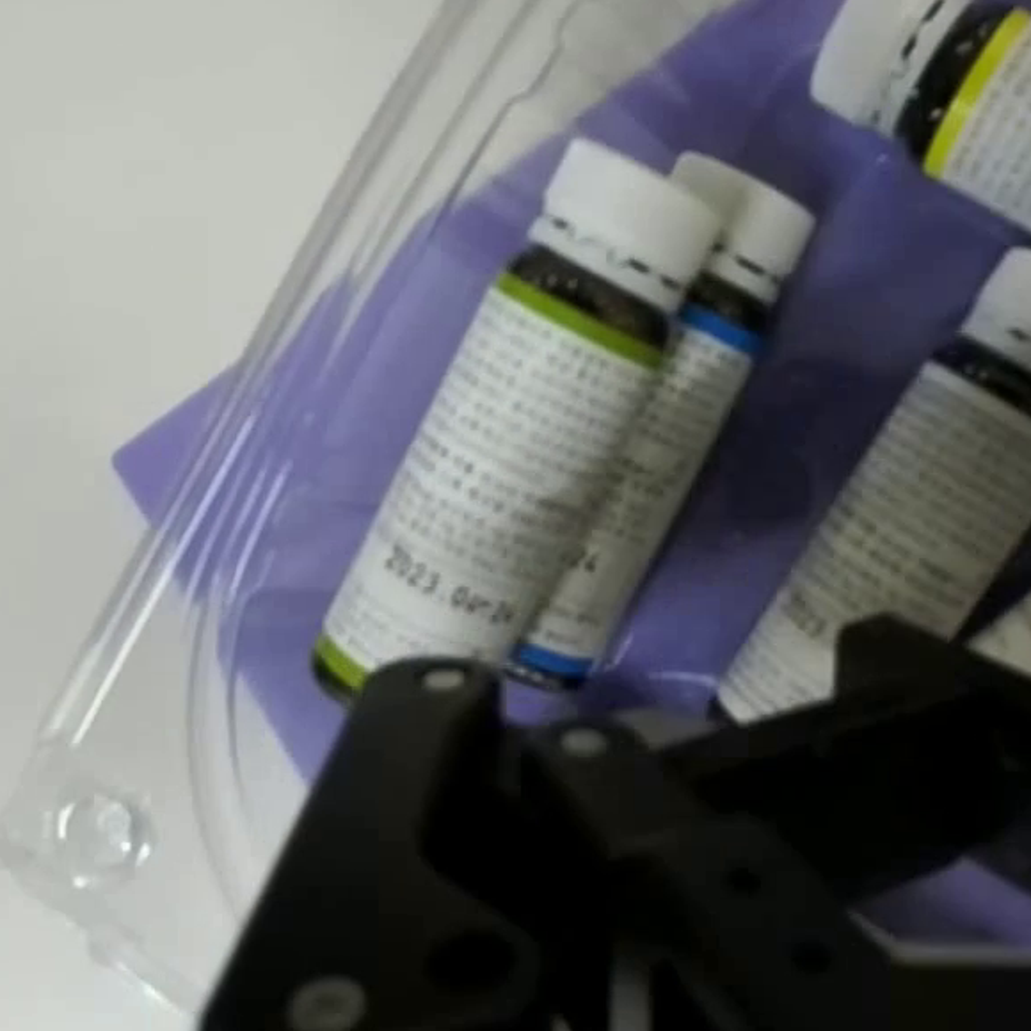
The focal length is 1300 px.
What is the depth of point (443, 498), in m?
0.179
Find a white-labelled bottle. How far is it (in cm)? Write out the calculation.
Pixel: (959, 473)
Opposite edges: (859, 464), (1004, 561)
Span in pixels = sqrt((1004 - 859)**2 + (561 - 464)**2) = 174 px
Actual span ~ 2.4 cm
Distance = focal length * actual span / span in pixels = 1300 * 2.4 / 174 = 17.9 cm
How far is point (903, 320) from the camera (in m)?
0.190
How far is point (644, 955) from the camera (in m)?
0.101
